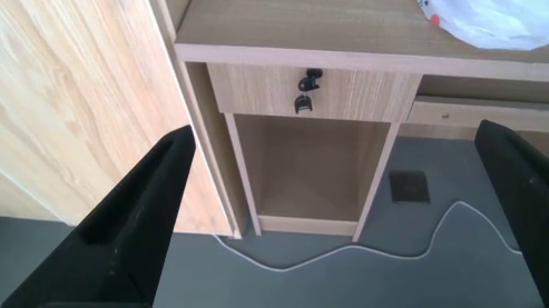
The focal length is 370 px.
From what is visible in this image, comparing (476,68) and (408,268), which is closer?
(476,68)

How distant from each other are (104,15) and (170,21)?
69 millimetres

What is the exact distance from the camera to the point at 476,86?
48.0cm

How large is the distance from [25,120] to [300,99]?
431mm

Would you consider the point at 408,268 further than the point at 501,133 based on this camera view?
Yes

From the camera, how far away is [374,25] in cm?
44.7

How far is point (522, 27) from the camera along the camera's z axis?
14.64 inches

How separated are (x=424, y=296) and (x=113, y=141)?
2.645 ft

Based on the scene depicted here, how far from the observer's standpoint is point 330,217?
91.4cm

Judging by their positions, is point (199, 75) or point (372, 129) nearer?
point (199, 75)

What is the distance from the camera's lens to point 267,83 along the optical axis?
486mm

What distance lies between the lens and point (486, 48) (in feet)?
1.361

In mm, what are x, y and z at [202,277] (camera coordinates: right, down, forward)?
(-185, 316, 959)

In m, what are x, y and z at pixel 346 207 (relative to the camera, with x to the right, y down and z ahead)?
(0.183, 0.136, 0.928)

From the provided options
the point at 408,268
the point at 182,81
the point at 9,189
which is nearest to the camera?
the point at 182,81

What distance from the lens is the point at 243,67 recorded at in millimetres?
464

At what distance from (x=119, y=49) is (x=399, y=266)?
33.07 inches

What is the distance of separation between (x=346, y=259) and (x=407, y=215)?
225 millimetres

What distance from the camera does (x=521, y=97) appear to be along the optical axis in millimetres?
491

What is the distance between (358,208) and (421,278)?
10.05 inches

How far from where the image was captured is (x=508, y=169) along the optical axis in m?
0.113

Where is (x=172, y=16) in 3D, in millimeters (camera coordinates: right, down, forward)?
(-118, -159, 431)

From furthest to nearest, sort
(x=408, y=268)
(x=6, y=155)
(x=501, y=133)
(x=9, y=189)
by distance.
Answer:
(x=408, y=268) > (x=9, y=189) > (x=6, y=155) > (x=501, y=133)
